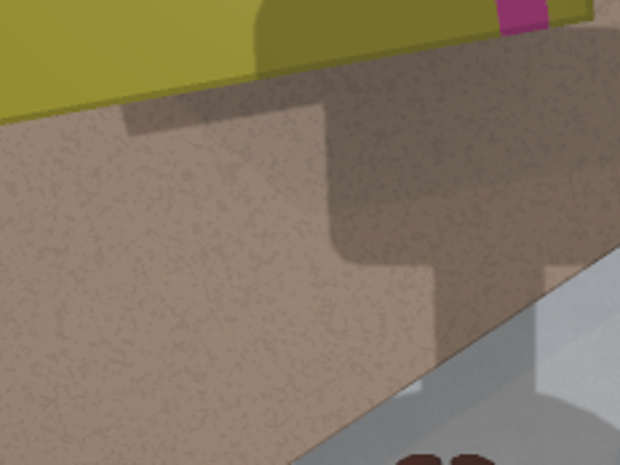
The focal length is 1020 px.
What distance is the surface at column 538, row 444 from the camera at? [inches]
7.6 inches.
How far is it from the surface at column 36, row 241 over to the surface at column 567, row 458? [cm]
10.6 centimetres.
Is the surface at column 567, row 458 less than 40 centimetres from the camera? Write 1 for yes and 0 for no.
1
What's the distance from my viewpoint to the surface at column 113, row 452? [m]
0.169 metres.
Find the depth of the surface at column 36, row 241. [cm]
15.8 centimetres.
